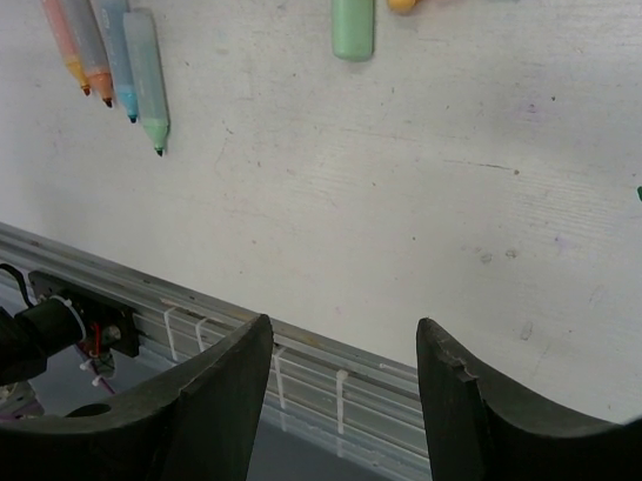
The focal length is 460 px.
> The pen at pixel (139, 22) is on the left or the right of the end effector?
Left.
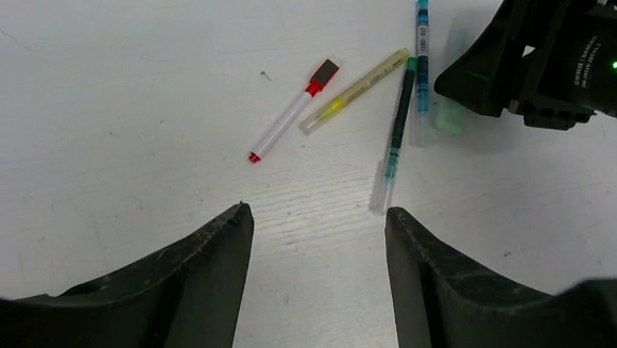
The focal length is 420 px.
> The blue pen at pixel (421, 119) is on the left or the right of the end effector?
Right.
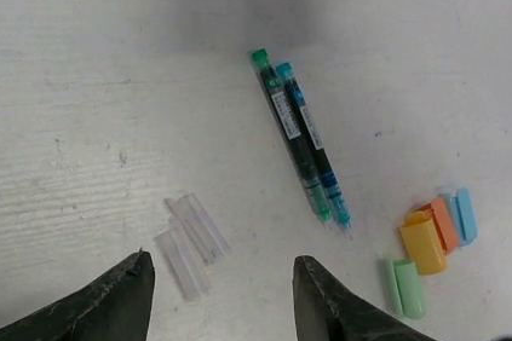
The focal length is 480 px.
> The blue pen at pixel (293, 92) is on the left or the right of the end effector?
Right.
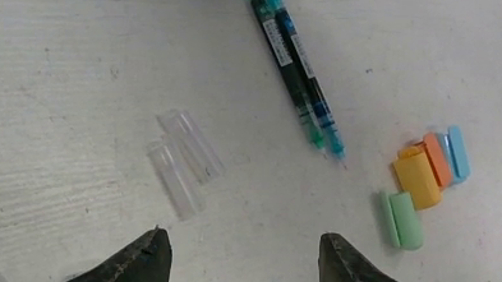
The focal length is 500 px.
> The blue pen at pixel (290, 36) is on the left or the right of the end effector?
Right.
